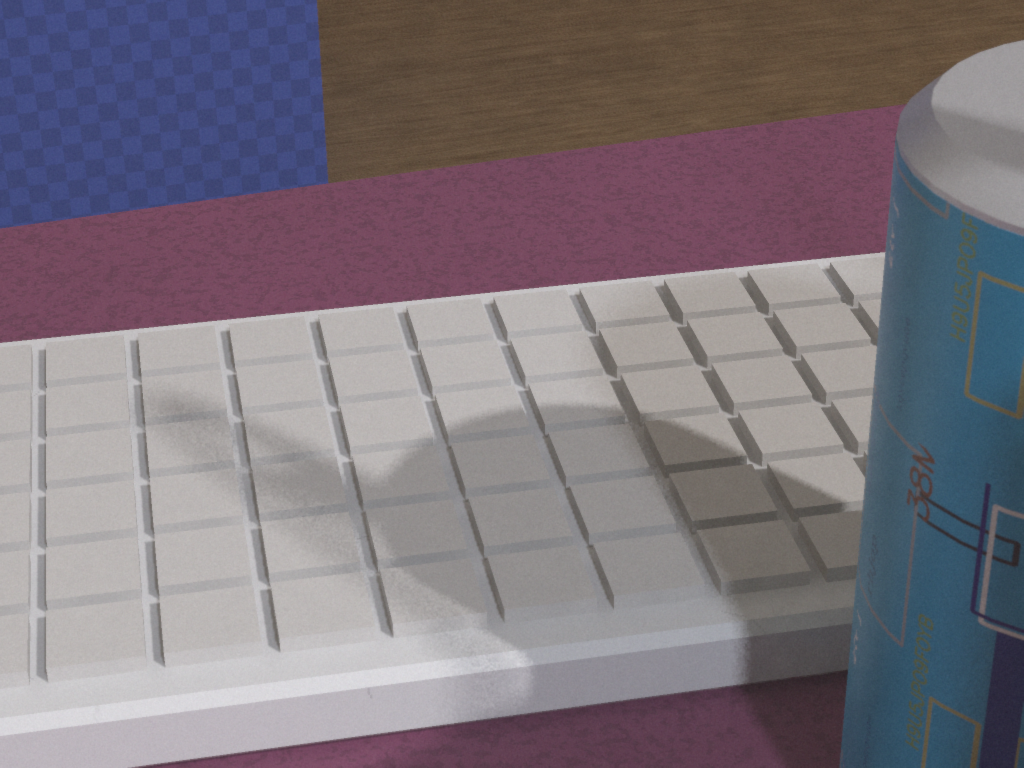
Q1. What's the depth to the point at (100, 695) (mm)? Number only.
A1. 333

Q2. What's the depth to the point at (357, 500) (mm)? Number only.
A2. 381

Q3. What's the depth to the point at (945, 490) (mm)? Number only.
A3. 266

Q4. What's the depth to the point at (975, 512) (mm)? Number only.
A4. 264

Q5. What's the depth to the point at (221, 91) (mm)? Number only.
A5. 2270

